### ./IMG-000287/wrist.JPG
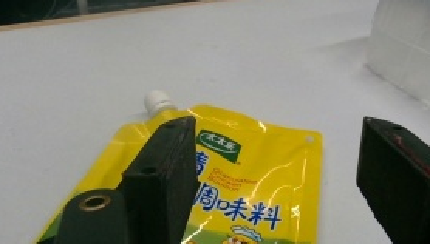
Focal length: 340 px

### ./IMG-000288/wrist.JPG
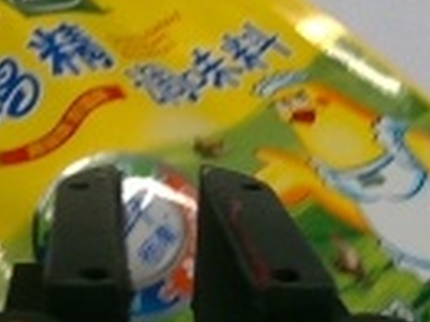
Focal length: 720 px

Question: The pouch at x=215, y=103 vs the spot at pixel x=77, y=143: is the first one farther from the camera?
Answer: yes

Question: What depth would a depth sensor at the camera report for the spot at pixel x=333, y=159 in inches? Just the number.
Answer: 7.6

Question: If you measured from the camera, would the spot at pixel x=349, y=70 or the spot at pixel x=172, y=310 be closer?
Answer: spot at pixel x=172, y=310

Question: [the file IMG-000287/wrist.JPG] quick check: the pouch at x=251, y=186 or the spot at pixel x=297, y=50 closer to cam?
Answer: pouch at x=251, y=186

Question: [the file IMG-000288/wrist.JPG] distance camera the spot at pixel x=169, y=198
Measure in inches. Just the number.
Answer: 6.6

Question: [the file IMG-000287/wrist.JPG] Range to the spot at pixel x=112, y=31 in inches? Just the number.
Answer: 16.1

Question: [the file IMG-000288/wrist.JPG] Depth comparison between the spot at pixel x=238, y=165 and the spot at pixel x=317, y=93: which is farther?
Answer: spot at pixel x=317, y=93

